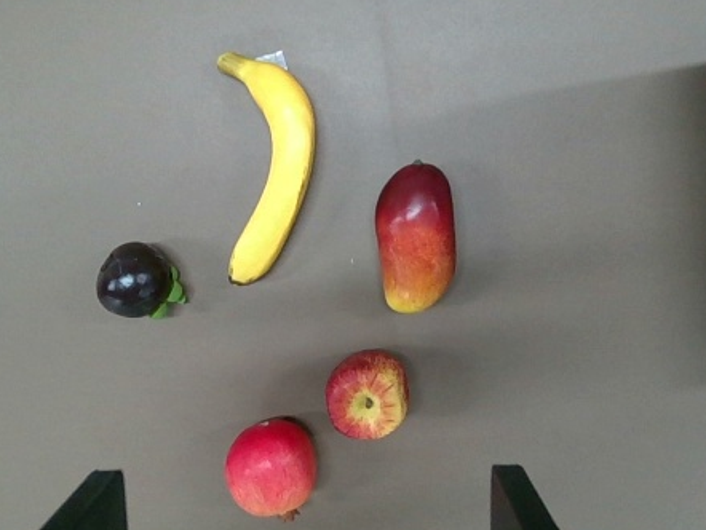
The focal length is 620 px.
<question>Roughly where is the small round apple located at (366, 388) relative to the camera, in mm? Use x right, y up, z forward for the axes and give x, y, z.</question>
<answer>[12, -112, 493]</answer>
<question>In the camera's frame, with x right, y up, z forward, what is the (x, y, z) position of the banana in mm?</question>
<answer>[-61, 126, 489]</answer>
